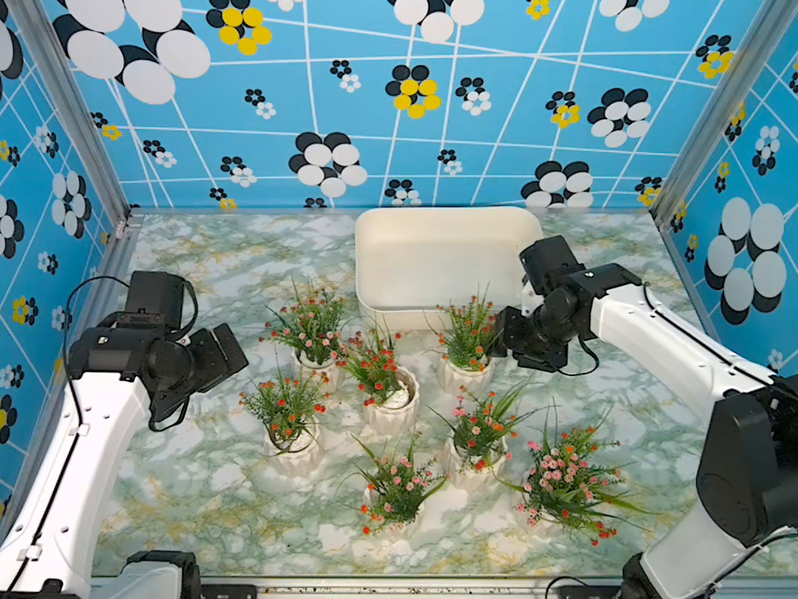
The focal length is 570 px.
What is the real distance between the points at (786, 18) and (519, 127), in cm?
43.7
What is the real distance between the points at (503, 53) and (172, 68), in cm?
58.5
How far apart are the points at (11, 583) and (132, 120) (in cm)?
87.7
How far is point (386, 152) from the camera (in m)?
1.163
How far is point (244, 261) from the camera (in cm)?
114.8
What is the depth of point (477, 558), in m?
0.801
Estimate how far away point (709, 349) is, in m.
0.527
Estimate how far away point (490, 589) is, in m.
0.785
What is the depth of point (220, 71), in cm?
102.0
